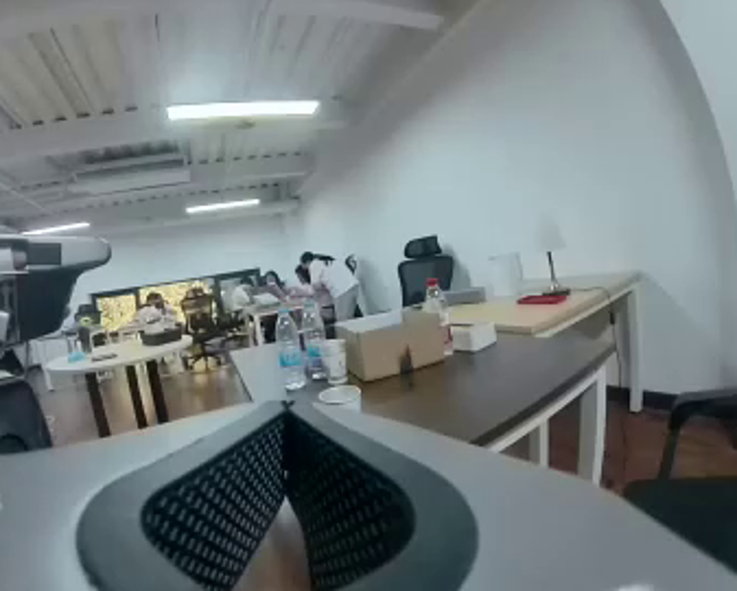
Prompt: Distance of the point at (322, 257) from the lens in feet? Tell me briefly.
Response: Estimated at 11.8 ft.

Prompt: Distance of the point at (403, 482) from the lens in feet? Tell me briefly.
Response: Estimated at 0.2 ft.

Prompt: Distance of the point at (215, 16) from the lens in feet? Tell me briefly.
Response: Estimated at 5.1 ft.

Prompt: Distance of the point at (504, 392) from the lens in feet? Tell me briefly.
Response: Estimated at 2.1 ft.

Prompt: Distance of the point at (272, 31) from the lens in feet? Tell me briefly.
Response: Estimated at 6.2 ft.

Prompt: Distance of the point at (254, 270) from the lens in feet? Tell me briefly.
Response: Estimated at 15.6 ft.

